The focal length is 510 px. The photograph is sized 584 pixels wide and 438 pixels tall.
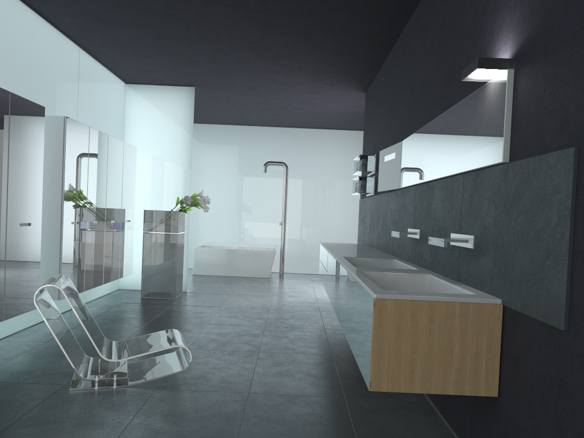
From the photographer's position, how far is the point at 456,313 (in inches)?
113

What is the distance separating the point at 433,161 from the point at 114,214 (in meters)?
5.29

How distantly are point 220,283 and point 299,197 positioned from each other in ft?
11.5

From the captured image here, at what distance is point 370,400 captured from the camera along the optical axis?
4216mm

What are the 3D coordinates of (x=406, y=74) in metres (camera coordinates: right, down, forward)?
(1.31, -1.77, 5.78)

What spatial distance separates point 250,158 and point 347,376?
9.03 meters

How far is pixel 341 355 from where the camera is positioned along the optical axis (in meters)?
5.53

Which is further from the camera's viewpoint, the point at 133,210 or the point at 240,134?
the point at 240,134

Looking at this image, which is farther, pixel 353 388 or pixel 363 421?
pixel 353 388

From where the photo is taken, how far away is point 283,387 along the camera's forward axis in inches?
174

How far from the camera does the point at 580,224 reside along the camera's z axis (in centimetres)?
215

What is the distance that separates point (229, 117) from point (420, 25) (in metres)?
7.52

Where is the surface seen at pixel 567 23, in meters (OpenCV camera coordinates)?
(1.27, -0.95, 2.32)

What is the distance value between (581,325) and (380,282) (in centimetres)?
203

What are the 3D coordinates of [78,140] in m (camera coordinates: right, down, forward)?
(-2.71, -1.13, 6.41)

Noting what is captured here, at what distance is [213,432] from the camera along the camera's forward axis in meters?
3.47

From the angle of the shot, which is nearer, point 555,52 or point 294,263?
point 555,52

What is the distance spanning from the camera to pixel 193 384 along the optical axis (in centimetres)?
441

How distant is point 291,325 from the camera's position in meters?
6.95

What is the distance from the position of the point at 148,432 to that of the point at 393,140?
14.6ft

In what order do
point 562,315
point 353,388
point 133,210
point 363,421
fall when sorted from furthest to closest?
point 133,210 → point 353,388 → point 363,421 → point 562,315

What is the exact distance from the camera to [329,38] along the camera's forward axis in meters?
6.46

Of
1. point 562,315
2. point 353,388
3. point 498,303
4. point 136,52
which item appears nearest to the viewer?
point 562,315
